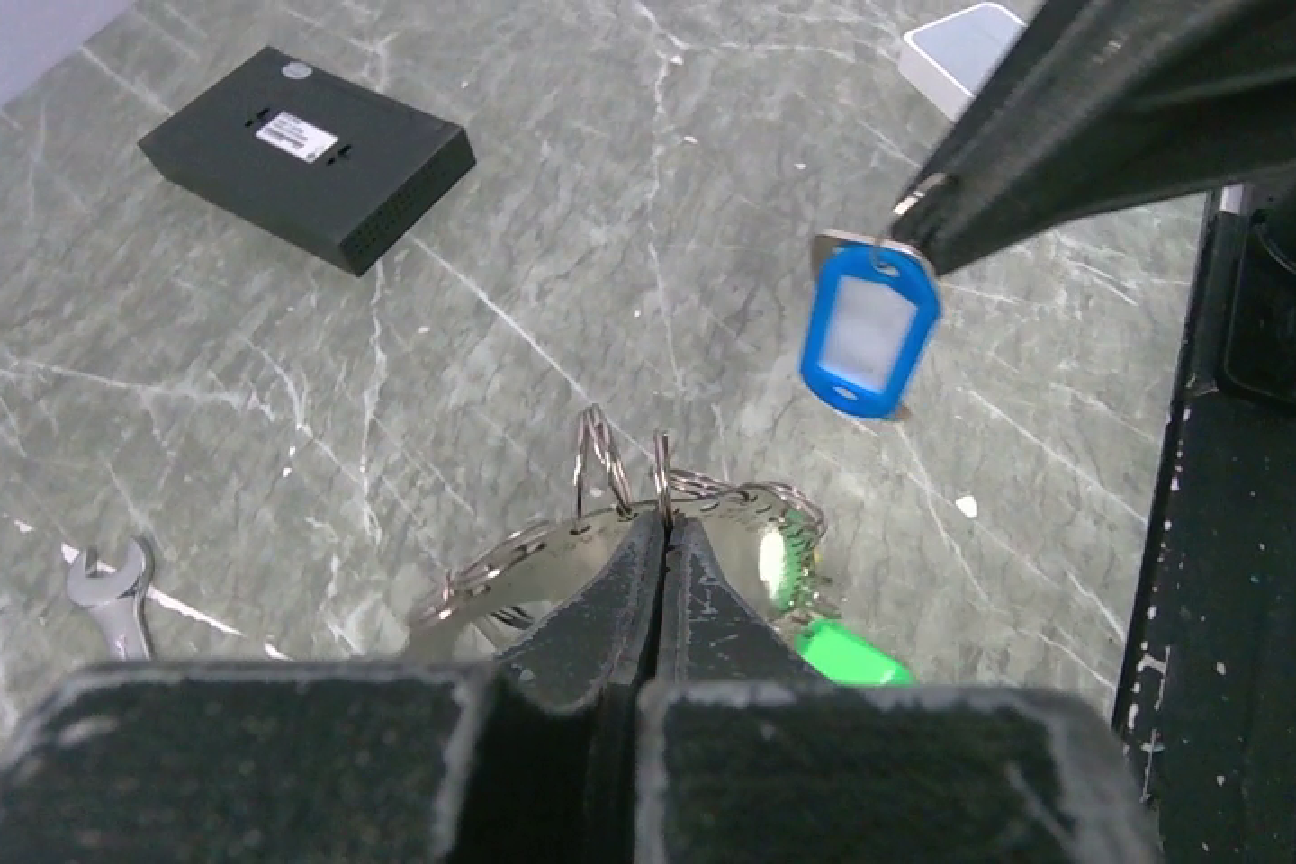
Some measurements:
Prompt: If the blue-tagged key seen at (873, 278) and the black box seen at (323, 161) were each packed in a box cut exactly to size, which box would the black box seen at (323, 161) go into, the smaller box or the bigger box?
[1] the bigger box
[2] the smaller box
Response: 1

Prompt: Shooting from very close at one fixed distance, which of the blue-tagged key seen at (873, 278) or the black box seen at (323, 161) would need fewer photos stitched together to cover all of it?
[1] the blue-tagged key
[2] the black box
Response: 1

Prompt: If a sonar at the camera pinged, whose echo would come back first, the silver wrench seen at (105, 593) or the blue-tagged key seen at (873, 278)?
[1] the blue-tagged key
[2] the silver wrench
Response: 1

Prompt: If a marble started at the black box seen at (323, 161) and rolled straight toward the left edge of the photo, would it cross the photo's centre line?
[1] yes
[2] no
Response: 2

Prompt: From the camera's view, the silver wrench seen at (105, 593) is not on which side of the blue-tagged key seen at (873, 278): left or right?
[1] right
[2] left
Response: 1

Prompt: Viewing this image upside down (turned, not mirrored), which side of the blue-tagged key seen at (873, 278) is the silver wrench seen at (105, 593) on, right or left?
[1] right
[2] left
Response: 1

